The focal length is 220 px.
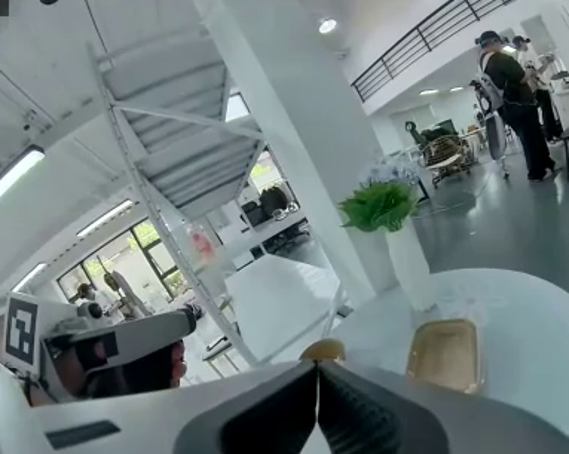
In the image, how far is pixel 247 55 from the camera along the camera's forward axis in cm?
57.1

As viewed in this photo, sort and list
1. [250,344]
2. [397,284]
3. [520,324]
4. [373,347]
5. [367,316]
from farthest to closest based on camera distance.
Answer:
[250,344] → [397,284] → [367,316] → [373,347] → [520,324]

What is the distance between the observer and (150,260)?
15.727 feet

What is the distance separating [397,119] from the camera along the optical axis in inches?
206.48

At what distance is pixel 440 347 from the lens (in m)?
0.297

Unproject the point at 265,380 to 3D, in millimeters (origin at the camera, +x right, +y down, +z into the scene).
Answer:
(-9, 62, 80)

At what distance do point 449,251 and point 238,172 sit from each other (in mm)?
1674

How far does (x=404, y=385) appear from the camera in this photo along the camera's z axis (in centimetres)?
6.8

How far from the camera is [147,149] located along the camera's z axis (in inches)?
53.42

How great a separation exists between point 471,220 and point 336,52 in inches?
243.34

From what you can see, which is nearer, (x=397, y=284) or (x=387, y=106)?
(x=397, y=284)

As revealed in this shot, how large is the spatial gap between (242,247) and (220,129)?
0.415 m

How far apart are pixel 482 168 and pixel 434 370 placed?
12.334 feet

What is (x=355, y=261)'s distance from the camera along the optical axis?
0.620 m

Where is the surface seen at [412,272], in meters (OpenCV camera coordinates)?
(0.264, 0.092, 0.412)

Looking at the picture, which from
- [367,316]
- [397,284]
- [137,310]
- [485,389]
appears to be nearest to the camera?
[485,389]

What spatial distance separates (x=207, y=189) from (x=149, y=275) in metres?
4.373

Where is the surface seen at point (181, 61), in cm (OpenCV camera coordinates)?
(-47.2, -73.8, 87.1)

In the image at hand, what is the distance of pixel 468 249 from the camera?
4.303ft

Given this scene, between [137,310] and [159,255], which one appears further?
[159,255]

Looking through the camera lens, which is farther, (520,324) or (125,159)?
(125,159)

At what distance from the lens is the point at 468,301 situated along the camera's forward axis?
0.373m

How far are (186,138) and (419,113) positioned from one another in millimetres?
6117
